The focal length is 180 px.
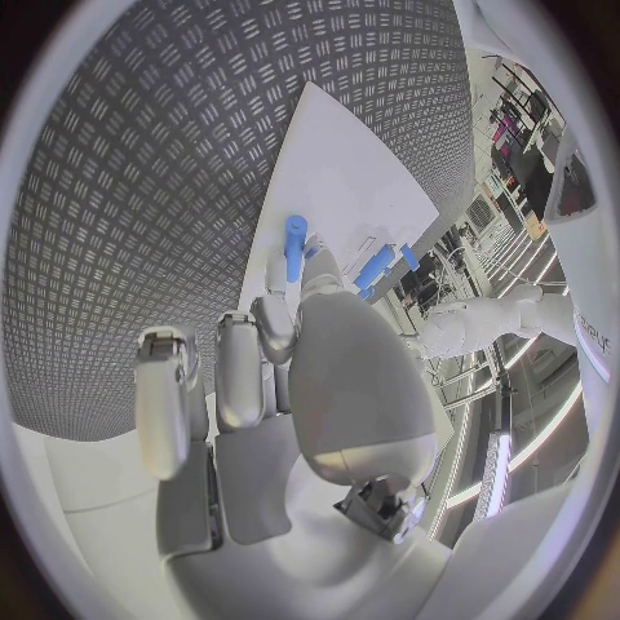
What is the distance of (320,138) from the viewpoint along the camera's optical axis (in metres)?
0.08

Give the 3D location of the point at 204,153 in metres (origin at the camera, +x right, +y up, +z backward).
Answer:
(-0.043, 0.055, -0.057)

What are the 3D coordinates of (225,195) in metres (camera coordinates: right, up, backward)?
(-0.041, 0.048, -0.079)

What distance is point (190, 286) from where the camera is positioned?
0.362ft

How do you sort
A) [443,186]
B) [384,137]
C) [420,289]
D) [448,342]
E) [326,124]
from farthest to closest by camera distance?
1. [420,289]
2. [448,342]
3. [443,186]
4. [384,137]
5. [326,124]

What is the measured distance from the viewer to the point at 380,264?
20.6cm

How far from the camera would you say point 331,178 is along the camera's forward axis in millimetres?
105

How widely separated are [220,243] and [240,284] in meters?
0.05

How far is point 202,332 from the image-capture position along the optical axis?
6.41 inches

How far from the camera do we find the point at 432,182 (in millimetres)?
179

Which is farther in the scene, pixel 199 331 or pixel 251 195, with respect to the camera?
pixel 199 331

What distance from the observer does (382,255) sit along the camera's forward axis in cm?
19.8

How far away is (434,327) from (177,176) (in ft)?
1.59

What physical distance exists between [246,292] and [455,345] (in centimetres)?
45.2

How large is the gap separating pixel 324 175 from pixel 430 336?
16.04 inches

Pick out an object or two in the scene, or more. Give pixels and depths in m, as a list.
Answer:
- board [355,169]: 0.107 m

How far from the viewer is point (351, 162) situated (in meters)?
0.10

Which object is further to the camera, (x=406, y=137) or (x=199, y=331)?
(x=199, y=331)
